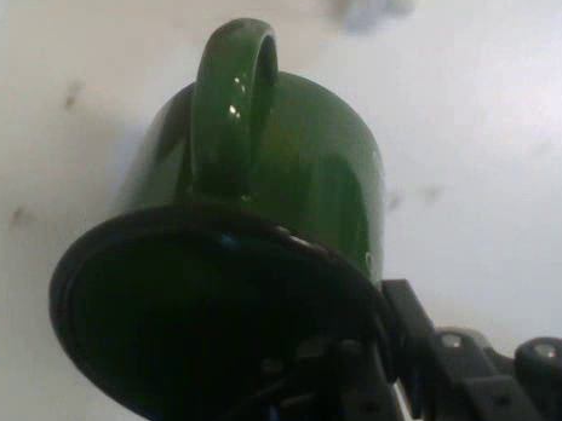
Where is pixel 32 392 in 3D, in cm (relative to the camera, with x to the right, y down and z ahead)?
(-13.6, 10.0, 39.7)

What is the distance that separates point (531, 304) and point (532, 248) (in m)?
0.028

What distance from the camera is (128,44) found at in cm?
37.4

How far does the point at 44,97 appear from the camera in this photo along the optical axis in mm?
379

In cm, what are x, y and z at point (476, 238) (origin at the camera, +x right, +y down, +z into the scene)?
(9.9, 1.4, 37.9)

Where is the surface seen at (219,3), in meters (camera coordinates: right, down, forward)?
(-0.031, -0.106, 0.372)

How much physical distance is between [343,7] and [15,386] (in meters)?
0.267

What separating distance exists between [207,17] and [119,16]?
4.6 cm

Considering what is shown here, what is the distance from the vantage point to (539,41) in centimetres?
36.8

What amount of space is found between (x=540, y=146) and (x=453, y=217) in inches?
2.13

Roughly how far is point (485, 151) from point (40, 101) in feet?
0.755

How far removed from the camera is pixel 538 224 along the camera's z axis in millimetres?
377

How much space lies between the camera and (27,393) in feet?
1.303

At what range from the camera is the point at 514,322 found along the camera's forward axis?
1.255 feet

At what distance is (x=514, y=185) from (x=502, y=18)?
0.083 meters

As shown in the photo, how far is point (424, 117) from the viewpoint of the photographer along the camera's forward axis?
0.374m

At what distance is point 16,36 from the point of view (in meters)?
0.375

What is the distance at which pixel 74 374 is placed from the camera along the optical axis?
395 millimetres
